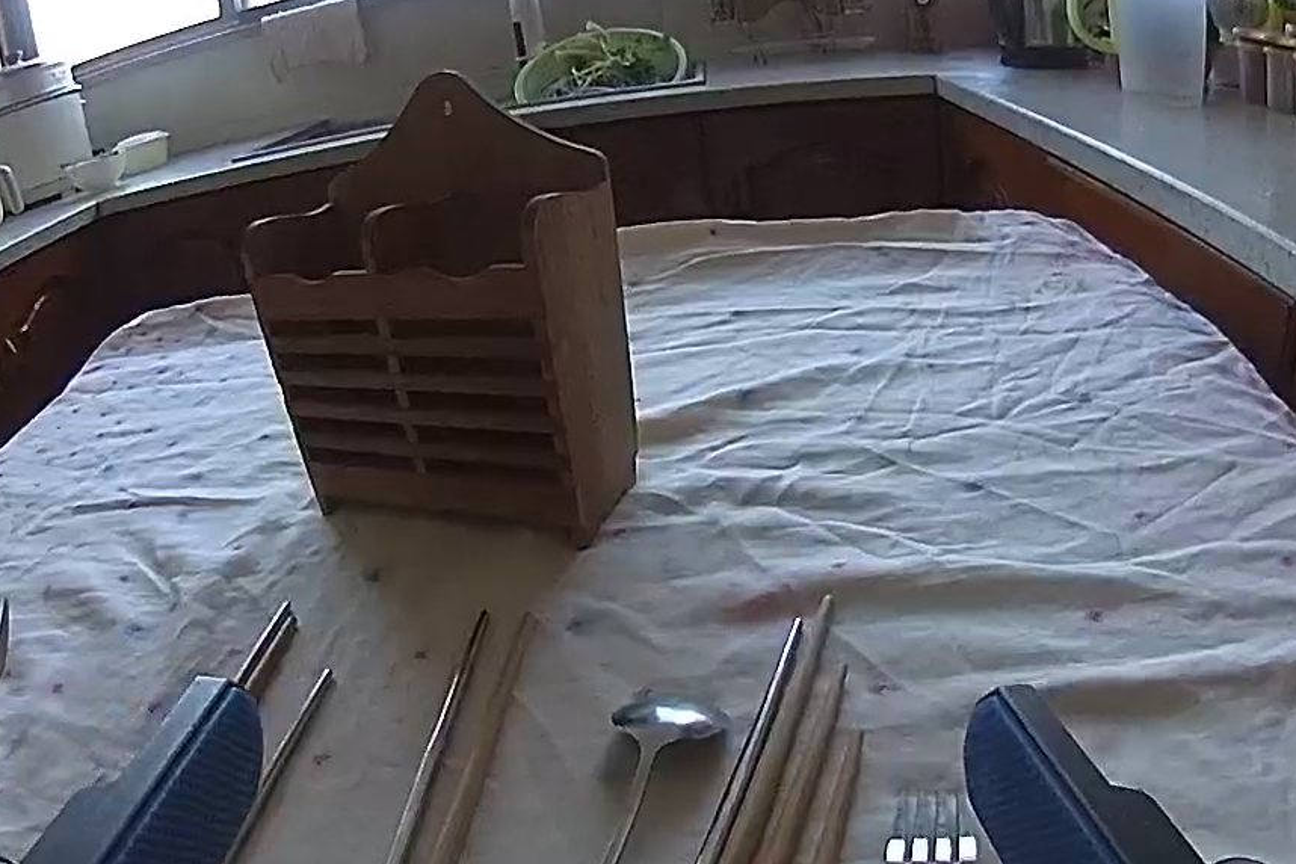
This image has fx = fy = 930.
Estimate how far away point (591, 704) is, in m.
0.287
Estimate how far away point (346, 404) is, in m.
0.386
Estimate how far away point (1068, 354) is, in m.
0.456
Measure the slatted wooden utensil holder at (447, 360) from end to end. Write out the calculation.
Physical size ≈ 18.8 cm
Endpoints: (415, 89), (457, 519)
Size in pixels = √((457 − 415)² + (519 − 89)²) = 432 px
